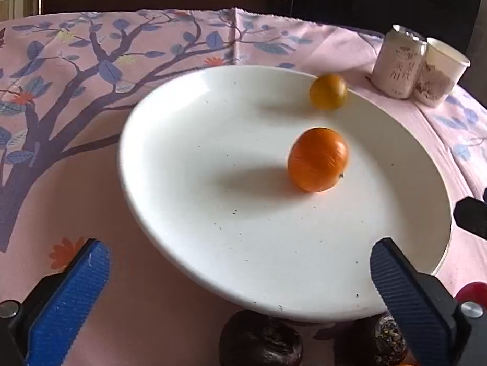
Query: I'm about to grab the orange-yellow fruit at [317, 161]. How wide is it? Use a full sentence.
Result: The real width of the orange-yellow fruit at [317, 161] is roughly 1.6 in.
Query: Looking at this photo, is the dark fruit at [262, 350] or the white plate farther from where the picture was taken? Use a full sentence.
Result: Looking at the dark fruit at [262, 350] and the white plate, the one further back is the white plate.
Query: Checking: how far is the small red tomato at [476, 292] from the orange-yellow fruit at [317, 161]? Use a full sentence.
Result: The orange-yellow fruit at [317, 161] lies at a distance from the small red tomato at [476, 292] of about 5.8 in.
